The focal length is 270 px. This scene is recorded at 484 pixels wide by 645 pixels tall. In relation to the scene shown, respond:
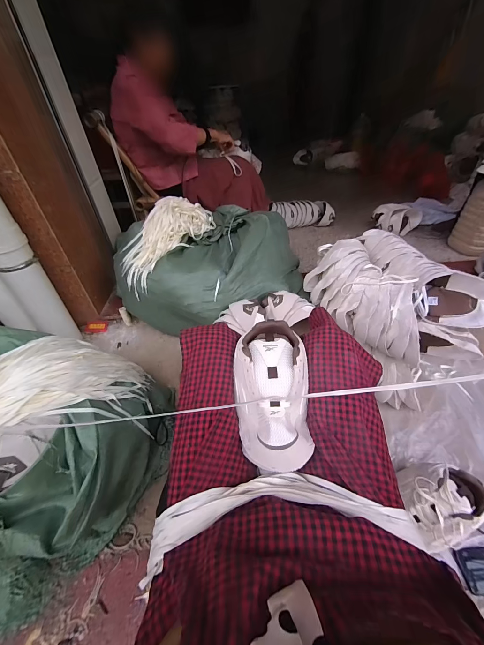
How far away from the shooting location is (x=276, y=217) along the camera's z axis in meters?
1.010

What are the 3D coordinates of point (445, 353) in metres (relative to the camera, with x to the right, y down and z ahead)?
(0.672, 0.102, 0.895)

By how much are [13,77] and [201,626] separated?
1183mm

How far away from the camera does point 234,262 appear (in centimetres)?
87.9

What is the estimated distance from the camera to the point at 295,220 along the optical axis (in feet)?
5.069

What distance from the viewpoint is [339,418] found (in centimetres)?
41.0

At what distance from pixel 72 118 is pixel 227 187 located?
63.1cm

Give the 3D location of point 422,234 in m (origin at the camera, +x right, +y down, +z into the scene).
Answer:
(0.960, -0.470, 1.438)

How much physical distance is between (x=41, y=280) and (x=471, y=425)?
1.344 m

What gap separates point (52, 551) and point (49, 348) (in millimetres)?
389

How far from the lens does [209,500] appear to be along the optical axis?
0.367m

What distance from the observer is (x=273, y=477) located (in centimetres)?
39.3

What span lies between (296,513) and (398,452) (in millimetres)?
579

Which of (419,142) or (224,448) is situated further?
(419,142)

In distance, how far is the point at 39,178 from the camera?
812mm

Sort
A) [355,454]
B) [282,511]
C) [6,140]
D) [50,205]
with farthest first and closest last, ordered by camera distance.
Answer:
[50,205]
[6,140]
[355,454]
[282,511]

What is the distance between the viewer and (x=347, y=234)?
1502 mm

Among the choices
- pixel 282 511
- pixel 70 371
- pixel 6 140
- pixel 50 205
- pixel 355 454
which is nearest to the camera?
pixel 282 511

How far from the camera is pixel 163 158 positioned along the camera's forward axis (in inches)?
45.40

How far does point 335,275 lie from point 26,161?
956mm

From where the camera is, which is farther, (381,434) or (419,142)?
(419,142)

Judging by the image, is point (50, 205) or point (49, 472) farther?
point (50, 205)

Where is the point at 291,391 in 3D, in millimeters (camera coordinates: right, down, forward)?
(78, 107, 421)
